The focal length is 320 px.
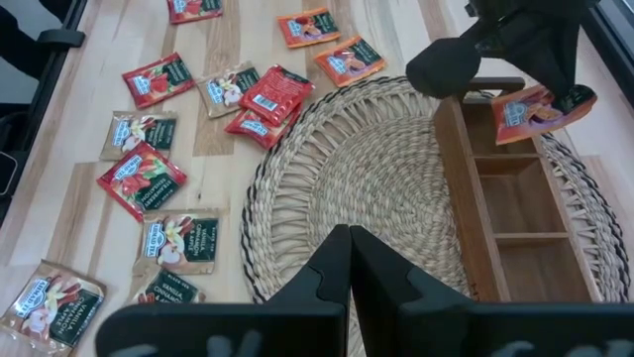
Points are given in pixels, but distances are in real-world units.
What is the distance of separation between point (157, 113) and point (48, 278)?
20.0cm

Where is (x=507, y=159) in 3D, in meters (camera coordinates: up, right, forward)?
(0.022, 0.184, 0.311)

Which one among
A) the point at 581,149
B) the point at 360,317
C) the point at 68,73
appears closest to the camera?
the point at 360,317

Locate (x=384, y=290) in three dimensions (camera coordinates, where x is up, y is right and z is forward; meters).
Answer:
(-0.022, 0.014, 0.066)

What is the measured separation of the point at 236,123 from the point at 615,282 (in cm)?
41.5

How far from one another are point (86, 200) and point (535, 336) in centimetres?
40.1

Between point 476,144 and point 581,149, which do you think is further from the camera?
point 581,149

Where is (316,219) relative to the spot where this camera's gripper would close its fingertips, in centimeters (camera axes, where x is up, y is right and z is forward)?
(-2.0, -1.3, 21.7)

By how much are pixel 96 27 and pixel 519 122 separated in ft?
1.784

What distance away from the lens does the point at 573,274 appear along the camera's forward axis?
26.4cm

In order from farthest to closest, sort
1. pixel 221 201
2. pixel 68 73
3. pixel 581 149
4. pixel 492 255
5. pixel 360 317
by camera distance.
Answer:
pixel 68 73 > pixel 581 149 > pixel 221 201 > pixel 492 255 > pixel 360 317

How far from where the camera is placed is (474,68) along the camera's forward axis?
235 mm

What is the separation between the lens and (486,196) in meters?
0.329

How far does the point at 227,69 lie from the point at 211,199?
7.03 inches

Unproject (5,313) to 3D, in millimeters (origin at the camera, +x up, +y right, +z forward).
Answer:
(-116, -276, 281)

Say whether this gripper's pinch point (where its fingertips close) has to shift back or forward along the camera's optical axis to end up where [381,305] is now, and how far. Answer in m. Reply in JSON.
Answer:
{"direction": "back", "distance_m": 0.041}

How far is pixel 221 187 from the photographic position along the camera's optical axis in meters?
0.343

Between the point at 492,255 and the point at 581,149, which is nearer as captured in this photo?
the point at 492,255

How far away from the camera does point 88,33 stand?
444mm

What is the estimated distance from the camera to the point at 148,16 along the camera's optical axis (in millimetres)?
460

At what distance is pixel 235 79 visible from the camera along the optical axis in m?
0.403

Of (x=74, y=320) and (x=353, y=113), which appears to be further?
(x=353, y=113)

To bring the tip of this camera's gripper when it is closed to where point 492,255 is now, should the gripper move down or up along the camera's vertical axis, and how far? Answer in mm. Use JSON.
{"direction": "down", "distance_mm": 42}

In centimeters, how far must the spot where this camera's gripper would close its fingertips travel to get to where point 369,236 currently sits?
1.4

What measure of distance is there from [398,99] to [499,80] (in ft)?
0.363

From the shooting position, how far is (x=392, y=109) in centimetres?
38.9

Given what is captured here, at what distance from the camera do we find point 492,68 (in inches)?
16.65
